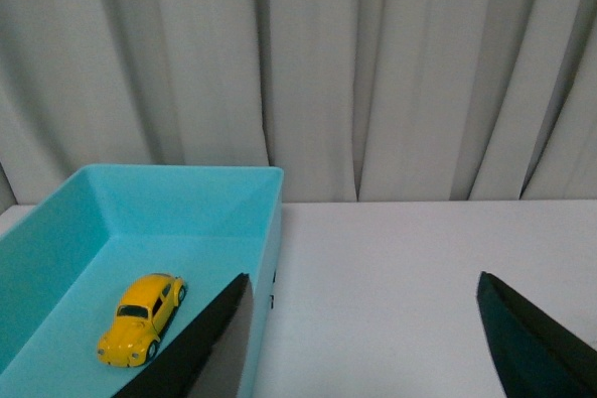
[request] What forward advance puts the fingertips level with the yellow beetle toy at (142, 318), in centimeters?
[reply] The yellow beetle toy at (142, 318): 17 cm.
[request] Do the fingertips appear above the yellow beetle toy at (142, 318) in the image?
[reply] Yes.
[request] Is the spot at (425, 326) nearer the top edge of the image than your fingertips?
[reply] No.
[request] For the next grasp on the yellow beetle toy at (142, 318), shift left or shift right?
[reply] Hmm, left.
